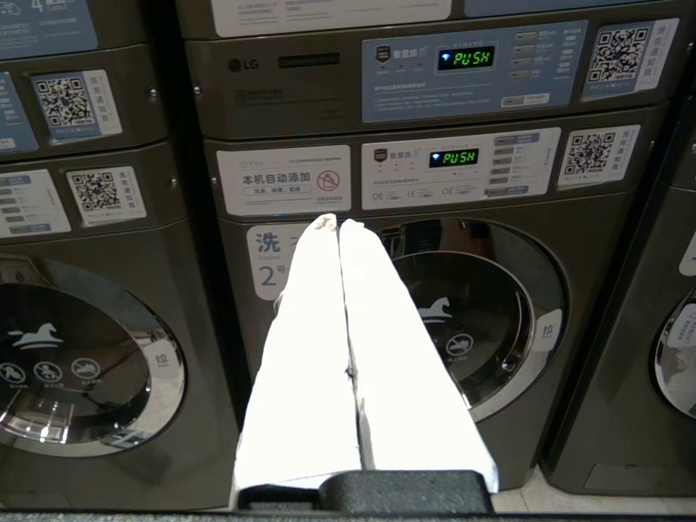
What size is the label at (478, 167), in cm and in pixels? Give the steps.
True span: about 28.4 cm
Edge pixels: (361, 178), (553, 161)
Apparent span = sqrt((553 - 361)^2 + (178 - 161)^2) = 193 px
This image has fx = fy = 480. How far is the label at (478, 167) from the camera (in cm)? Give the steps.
Depth = focal length * true span / apparent span = 480 * 28.4 / 193 = 70.6 cm
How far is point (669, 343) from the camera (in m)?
0.886
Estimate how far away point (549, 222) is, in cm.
76.1
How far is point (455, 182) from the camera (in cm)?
70.7
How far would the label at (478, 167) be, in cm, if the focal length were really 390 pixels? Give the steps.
Depth = focal length * true span / apparent span = 390 * 28.4 / 193 = 57.4 cm
